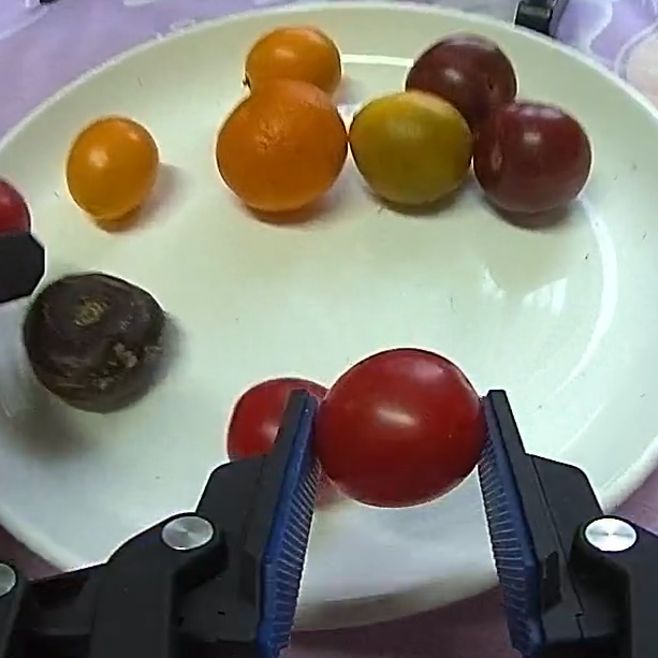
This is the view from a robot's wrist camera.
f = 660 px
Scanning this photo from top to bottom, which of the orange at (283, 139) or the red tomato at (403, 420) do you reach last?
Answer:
the red tomato
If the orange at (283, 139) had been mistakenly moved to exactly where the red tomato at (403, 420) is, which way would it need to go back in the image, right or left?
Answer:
left
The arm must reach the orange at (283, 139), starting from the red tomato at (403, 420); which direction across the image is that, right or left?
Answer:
left
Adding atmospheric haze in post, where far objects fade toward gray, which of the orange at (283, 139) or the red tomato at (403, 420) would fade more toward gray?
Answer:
the orange
